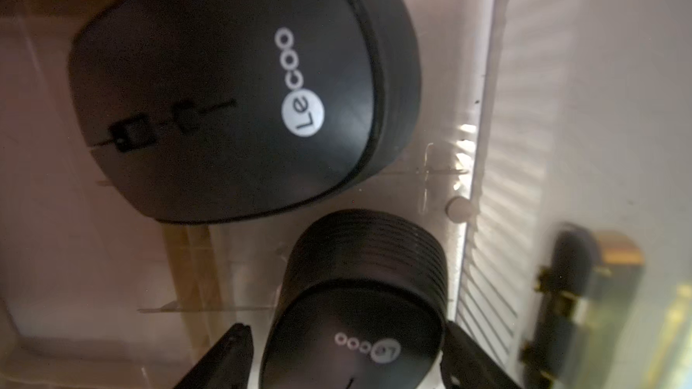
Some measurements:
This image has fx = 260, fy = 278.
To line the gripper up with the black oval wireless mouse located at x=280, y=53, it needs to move 14 mm to the left.
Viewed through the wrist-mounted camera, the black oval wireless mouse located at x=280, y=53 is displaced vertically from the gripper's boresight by 87 mm up.
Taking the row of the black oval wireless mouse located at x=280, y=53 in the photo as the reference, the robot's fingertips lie below it.
